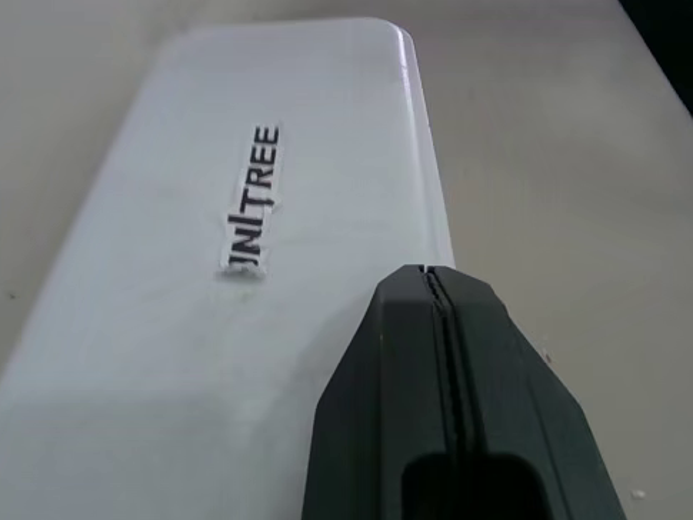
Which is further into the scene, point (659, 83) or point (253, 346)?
point (659, 83)
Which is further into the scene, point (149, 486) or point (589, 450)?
point (149, 486)
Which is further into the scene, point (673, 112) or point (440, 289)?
point (673, 112)
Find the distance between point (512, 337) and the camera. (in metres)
0.072
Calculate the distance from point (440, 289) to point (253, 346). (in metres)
0.037
